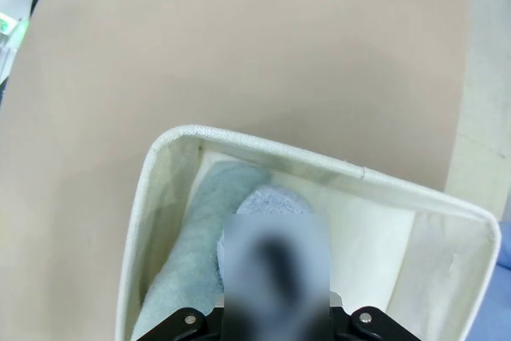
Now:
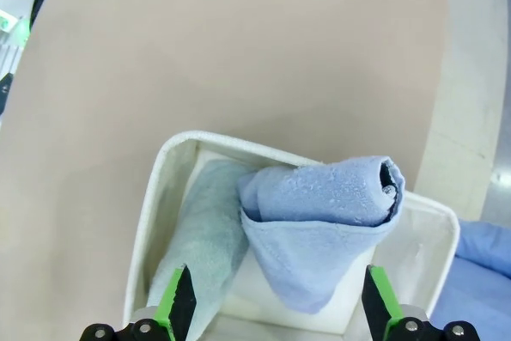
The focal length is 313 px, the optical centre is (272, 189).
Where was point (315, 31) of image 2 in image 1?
[330, 18]
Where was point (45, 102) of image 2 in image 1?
[40, 103]
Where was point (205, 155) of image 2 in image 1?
[210, 156]
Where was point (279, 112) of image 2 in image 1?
[293, 108]
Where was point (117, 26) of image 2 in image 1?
[114, 19]
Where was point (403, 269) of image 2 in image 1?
[434, 281]
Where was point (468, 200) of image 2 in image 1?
[489, 202]
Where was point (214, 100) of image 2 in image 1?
[220, 96]
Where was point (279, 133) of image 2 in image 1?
[294, 131]
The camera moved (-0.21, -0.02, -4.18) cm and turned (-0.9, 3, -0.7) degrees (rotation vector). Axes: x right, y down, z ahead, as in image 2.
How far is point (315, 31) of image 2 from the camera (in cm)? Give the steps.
Match in image 1: (330, 18)
Lens distortion: too large to triangulate
Depth by eye ≈ 36.5 cm
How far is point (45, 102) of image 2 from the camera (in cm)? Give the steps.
Match in image 1: (40, 103)
Lens distortion: too large to triangulate
Depth by eye ≈ 32.8 cm
